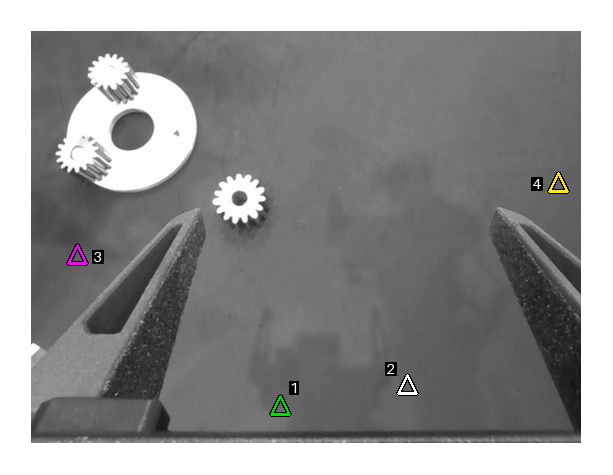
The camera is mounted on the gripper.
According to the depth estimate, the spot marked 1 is 34 centimetres from the camera.
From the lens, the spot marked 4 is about 38 centimetres away.
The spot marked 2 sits 35 centimetres from the camera.
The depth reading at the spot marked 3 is 38 centimetres.
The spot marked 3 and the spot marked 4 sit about 50 centimetres from each other.
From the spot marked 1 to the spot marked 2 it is 12 centimetres.
